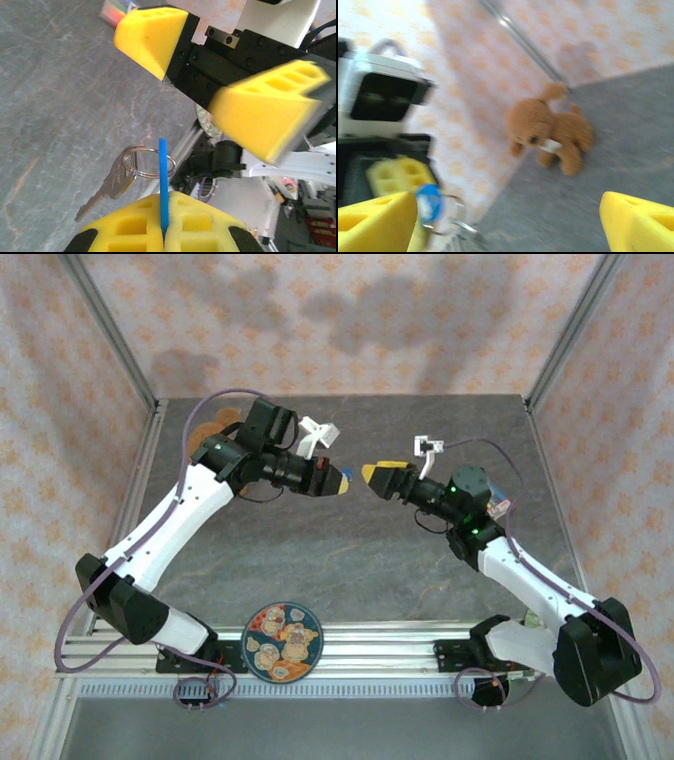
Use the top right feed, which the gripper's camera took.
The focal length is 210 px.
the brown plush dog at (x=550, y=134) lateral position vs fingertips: 10.0 cm to the right.
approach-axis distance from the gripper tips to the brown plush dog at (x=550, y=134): 35.7 cm.
